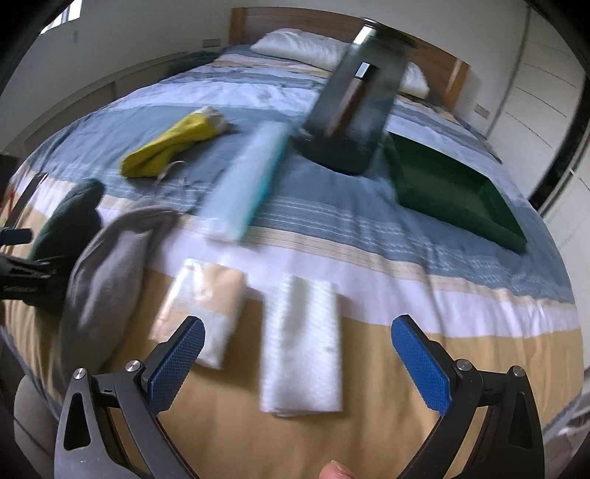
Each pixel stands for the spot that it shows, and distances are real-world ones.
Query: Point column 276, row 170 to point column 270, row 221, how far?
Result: 3.6 in
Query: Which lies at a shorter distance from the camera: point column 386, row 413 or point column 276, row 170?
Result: Point column 386, row 413
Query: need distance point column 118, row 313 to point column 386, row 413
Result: 8.6 in
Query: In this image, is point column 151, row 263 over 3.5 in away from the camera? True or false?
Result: True
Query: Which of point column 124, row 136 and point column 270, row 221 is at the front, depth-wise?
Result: Point column 270, row 221
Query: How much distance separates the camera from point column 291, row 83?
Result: 24.9 in
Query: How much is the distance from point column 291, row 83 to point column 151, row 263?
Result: 29.3 in
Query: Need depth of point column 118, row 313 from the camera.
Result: 5.3 in
